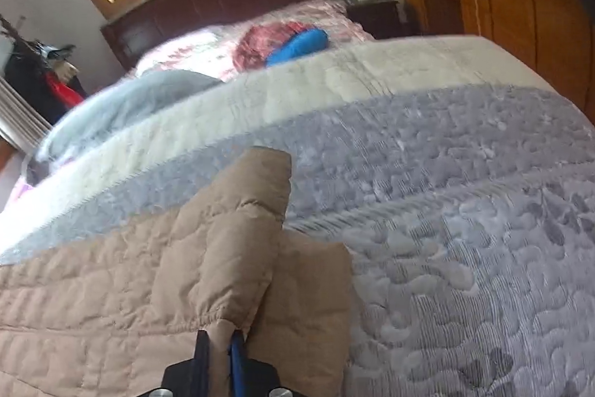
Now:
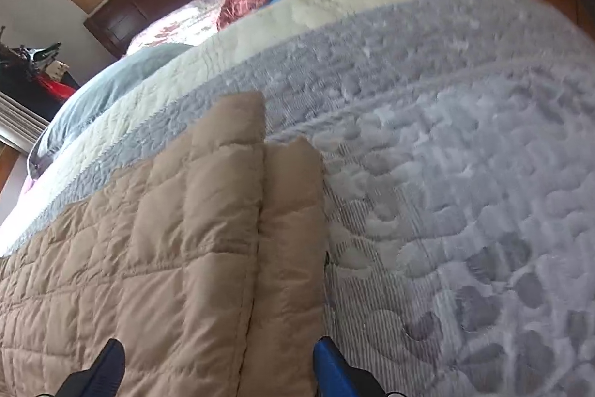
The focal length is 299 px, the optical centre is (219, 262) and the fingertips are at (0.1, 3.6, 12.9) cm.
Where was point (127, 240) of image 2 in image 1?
[146, 296]
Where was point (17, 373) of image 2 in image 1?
out of view
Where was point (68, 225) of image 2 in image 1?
[80, 261]
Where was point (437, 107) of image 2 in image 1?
[458, 220]
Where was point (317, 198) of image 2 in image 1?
[347, 305]
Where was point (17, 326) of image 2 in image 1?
[10, 352]
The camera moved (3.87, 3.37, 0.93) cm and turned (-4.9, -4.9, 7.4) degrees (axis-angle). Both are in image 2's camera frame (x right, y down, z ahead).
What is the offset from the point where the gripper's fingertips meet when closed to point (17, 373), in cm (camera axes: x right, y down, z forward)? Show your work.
In image 1: out of view, so can't triangulate
Depth by eye ≈ 24.1 cm
Right of the camera ≈ -20.8 cm
Down from the camera ≈ 11.4 cm
From the fingertips = (right, down, depth) − fingertips = (-20.8, 11.4, 24.1) − (0.1, 3.6, 12.9) = (-20.9, 7.8, 11.2) cm
Between the fingers? no
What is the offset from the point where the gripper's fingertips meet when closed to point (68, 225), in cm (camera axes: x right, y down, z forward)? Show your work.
In image 1: (80, 261)
Lens distortion: too large to triangulate
Depth by eye ≈ 27.3 cm
Right of the camera ≈ -15.3 cm
Down from the camera ≈ -3.7 cm
From the fingertips = (right, down, depth) − fingertips = (-15.3, -3.7, 27.3) − (0.1, 3.6, 12.9) = (-15.4, -7.3, 14.4) cm
Between the fingers? no
